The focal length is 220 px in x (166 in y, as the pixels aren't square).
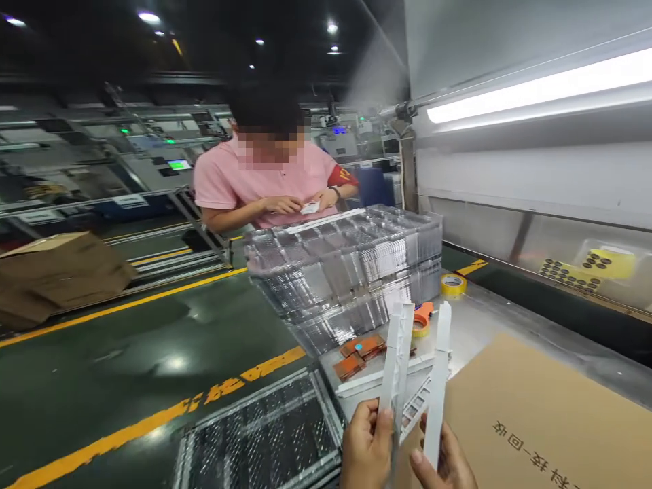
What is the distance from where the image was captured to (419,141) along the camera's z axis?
2.431 feet

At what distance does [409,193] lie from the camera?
87.3cm

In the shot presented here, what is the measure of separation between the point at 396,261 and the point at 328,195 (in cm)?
40.3

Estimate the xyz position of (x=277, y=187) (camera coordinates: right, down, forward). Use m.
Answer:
(-0.157, -0.260, 0.808)

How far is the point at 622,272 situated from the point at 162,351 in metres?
2.99

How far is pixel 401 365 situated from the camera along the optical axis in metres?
0.33

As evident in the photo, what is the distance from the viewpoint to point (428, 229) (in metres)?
0.60

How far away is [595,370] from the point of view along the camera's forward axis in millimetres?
437

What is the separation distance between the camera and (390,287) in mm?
663

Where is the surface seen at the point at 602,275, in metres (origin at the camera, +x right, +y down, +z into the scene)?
(0.675, 0.103, 0.391)

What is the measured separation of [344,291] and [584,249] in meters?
0.64

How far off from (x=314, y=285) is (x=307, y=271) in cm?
6.0

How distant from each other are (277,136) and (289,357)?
65.13 inches

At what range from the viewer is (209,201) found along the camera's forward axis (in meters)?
0.82

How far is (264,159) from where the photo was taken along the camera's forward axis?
645 millimetres

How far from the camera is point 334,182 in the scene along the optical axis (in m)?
0.93

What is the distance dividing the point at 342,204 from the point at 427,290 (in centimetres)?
238.3

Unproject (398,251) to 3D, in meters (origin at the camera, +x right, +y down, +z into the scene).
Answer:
(0.206, 0.026, 0.587)
